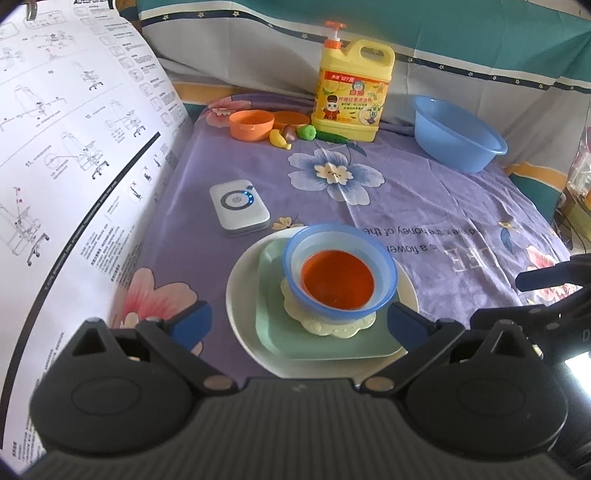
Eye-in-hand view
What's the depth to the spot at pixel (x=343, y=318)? 8.2 inches
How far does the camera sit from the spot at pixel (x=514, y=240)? 15.2 inches
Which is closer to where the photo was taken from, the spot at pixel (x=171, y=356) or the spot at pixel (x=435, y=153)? the spot at pixel (x=171, y=356)
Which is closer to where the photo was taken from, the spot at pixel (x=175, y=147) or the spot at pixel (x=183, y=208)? the spot at pixel (x=183, y=208)
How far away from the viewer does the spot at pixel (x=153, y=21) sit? 17.8 inches
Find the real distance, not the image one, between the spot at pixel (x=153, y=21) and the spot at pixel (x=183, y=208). 21.4 inches
